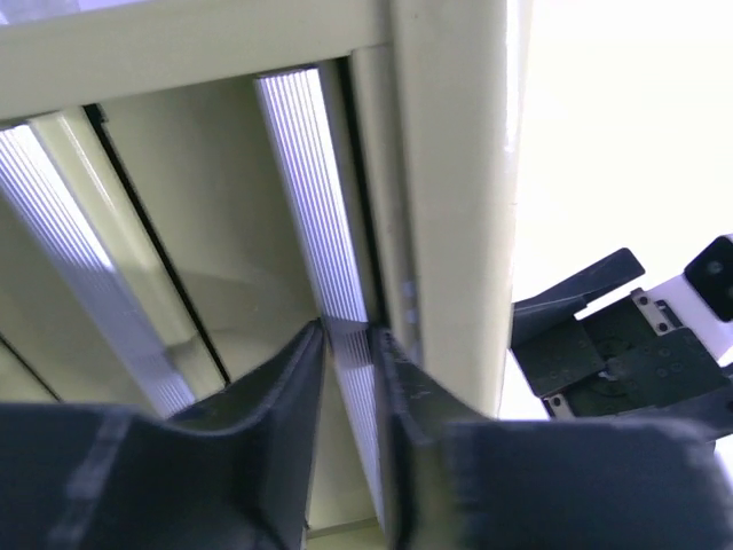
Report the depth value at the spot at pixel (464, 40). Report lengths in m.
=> 0.090 metres.
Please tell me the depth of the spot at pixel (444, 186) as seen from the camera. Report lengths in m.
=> 0.111 metres.
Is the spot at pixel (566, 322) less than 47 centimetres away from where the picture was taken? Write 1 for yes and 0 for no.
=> 1
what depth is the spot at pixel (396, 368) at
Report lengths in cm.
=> 10.4 centimetres.
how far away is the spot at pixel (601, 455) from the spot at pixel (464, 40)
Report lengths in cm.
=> 8.5 centimetres.
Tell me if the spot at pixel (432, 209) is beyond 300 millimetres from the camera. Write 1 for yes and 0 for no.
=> 0
